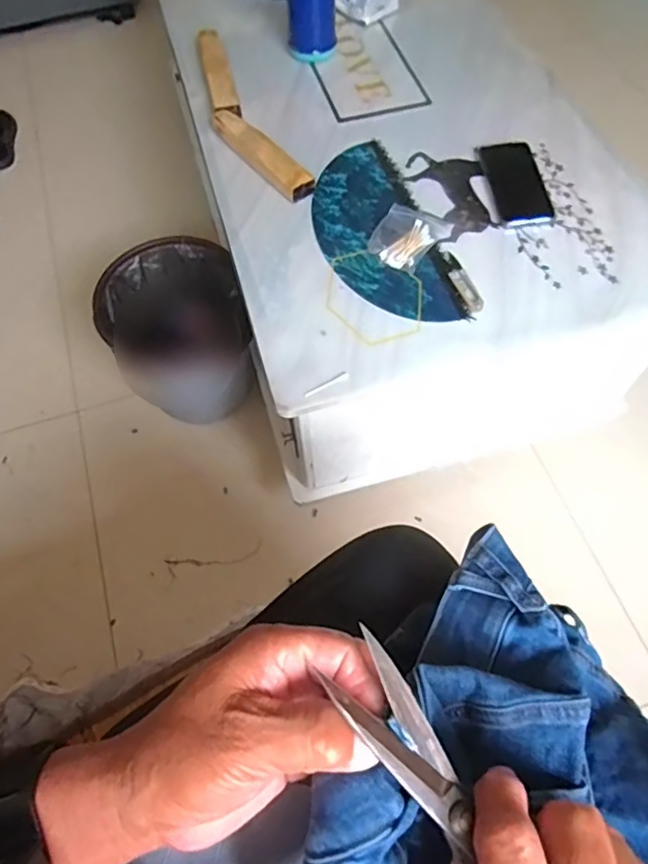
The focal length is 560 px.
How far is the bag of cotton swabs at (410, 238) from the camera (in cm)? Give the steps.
Edges: (388, 212), (449, 238)
Real size across the line of sight ≈ 9.0 cm
Size in the image = √((449 - 388)² + (238 - 212)²) = 66 px
Distance = focal length · real size / size in the image = 560 · 9.0 / 66 = 76.4 cm
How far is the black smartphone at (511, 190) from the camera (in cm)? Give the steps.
Edges: (501, 143), (529, 226)
Real size across the line of sight ≈ 12.5 cm
Size in the image = √((529 - 501)² + (226 - 143)²) = 88 px
Distance = focal length · real size / size in the image = 560 · 12.5 / 88 = 79.5 cm
